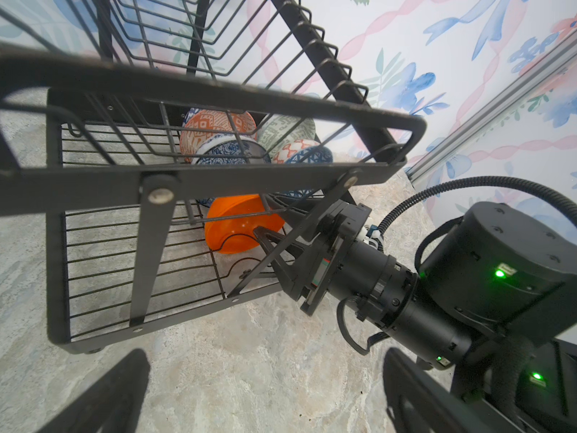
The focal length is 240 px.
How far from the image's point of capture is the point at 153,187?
0.08 meters

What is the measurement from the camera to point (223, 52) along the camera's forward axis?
1.282 ft

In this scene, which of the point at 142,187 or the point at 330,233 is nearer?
the point at 142,187

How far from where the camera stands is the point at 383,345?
0.40 meters

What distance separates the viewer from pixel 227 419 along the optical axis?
249mm

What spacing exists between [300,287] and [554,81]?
0.74 m

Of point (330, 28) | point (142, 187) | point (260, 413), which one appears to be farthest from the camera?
point (330, 28)

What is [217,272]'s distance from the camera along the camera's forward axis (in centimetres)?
31.2

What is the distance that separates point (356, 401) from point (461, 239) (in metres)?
0.28

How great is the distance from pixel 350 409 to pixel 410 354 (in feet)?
0.40

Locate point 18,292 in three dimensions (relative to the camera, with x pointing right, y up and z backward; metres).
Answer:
(-0.267, -0.070, -0.212)

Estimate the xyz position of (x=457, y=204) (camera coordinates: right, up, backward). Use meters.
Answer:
(0.464, 0.029, -0.722)

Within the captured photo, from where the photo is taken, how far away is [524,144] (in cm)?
61.9

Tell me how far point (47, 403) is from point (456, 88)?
0.83 m

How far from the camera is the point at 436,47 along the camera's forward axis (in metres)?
0.50

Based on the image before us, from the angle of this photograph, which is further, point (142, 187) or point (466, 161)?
point (466, 161)

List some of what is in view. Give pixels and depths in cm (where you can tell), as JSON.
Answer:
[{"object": "dish rack", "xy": [37, 188], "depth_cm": 5.8}, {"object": "grey-green patterned bowl", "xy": [285, 129]}]

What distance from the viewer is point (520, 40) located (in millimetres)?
537
